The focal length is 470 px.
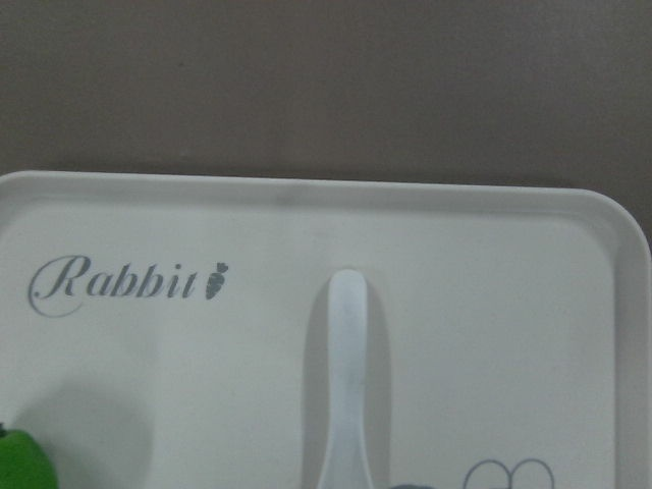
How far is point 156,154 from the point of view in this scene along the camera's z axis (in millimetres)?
217

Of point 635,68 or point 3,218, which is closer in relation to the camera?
point 3,218

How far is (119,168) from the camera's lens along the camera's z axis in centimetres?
21.6

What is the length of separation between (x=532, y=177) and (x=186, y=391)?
187mm

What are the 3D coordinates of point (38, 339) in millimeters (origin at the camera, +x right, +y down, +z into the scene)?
(-127, 41, 209)

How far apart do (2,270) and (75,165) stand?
56mm

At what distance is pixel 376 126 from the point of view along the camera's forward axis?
0.222 metres

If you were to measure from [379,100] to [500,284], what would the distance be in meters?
0.103

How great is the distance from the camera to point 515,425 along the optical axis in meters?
0.216

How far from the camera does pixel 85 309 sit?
21.0 centimetres

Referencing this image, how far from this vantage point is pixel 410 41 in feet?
0.740

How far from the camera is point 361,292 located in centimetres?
21.6

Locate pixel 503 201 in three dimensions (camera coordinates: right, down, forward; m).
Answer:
(0.082, -0.021, 0.219)

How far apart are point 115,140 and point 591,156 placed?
0.223 meters

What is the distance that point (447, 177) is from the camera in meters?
0.223

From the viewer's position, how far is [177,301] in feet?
0.698

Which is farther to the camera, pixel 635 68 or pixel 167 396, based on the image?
pixel 635 68

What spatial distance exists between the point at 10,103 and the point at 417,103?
187 mm

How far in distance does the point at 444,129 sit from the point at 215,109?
108mm

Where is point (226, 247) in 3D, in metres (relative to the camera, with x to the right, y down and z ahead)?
(-0.045, 0.000, 0.215)
